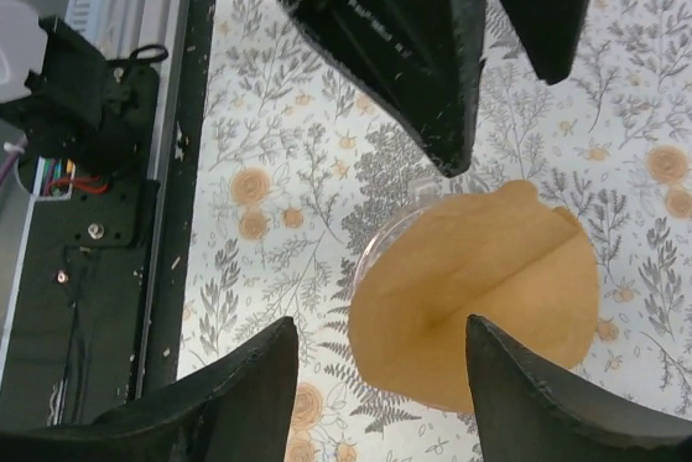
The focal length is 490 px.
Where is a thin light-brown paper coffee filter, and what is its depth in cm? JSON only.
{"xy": [501, 257], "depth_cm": 24.2}
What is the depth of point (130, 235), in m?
0.460
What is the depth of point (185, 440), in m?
0.067
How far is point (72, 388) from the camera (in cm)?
43.6
